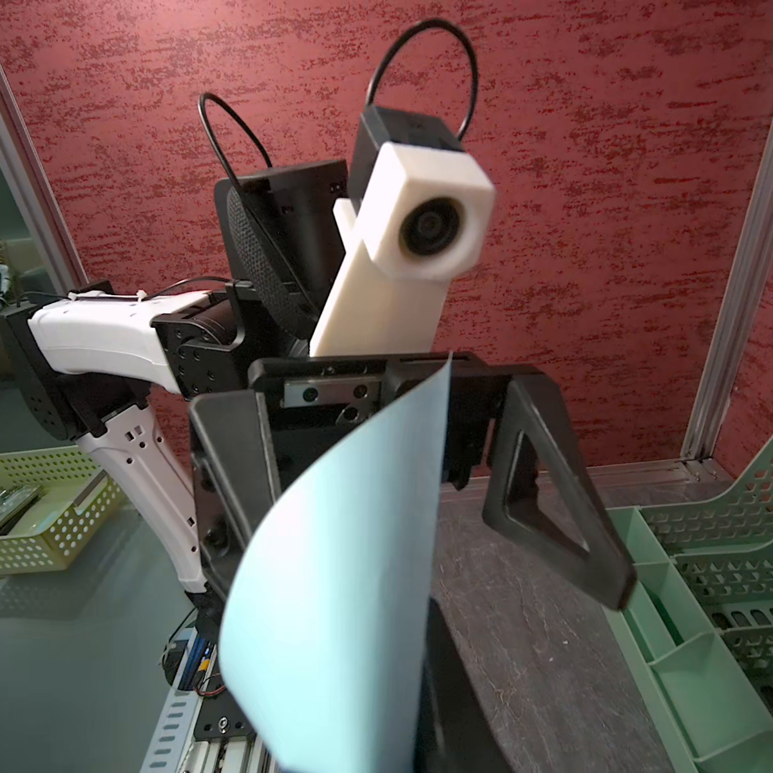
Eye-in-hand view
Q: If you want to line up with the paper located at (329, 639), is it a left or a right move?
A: left
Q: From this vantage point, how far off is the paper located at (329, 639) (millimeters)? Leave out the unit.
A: 67
